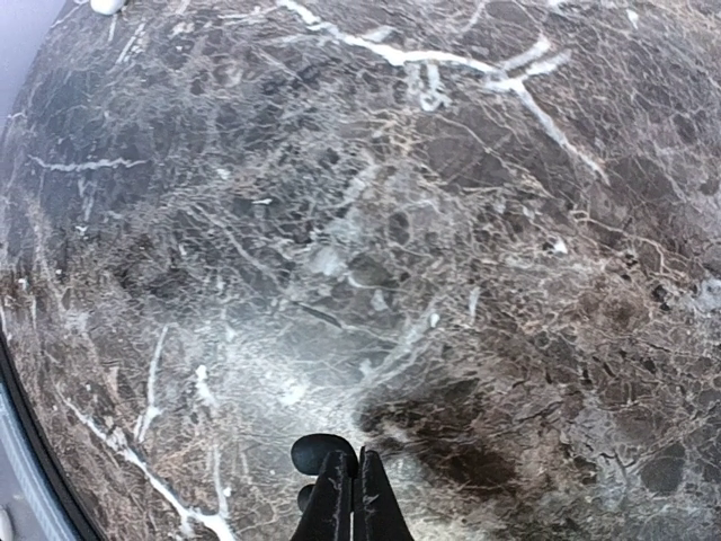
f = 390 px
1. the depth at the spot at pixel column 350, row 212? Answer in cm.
around 13 centimetres
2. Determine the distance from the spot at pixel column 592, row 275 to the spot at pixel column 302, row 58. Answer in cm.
around 14 centimetres
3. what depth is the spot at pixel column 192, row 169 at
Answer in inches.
around 7 inches
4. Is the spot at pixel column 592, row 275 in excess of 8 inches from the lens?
no
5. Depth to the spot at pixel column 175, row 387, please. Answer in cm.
around 16 centimetres
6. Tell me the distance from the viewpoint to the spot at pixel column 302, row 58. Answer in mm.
around 153 millimetres
